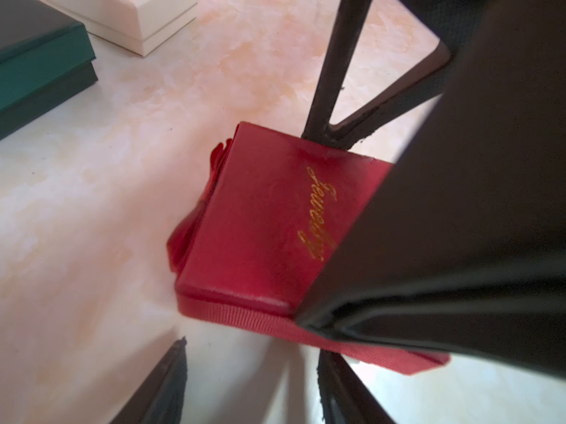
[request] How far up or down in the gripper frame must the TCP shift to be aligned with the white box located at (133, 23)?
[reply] Go 0.12 metres up.
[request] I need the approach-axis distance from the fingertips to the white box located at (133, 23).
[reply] 0.14 metres from the fingertips.
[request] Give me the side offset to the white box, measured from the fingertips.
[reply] That's 0.08 metres left.
